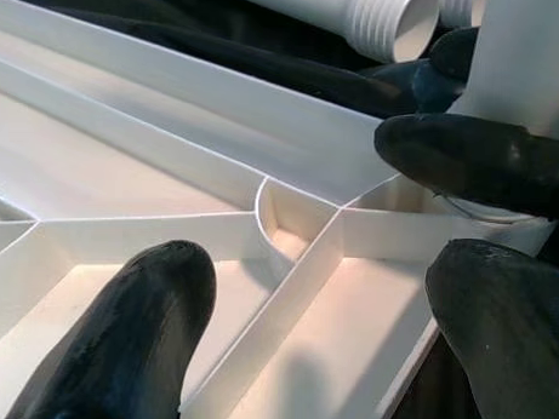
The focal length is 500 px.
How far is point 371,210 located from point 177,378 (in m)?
0.116

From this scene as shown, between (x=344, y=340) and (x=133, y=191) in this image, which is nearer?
(x=344, y=340)

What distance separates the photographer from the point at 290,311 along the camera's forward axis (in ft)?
0.572

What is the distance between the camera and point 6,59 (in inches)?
12.53

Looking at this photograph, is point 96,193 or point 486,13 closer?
point 486,13

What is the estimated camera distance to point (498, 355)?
0.075 metres

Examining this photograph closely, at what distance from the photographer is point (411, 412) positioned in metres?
0.161

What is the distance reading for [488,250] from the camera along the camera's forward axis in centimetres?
8.5

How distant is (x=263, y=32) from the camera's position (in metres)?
0.326

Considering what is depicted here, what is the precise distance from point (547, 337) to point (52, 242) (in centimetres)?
18.8

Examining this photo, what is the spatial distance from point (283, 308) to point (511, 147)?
89 mm

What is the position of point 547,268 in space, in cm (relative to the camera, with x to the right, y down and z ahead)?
(4.1, 0.9, 7.4)

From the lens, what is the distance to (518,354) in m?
0.069

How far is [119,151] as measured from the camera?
0.251m

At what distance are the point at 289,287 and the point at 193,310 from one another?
0.084 metres

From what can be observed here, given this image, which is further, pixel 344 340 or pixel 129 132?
pixel 129 132

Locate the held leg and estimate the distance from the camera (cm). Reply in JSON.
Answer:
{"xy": [557, 21], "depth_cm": 12.2}

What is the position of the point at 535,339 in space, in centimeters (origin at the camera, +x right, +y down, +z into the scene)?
(3.5, 1.8, 6.6)
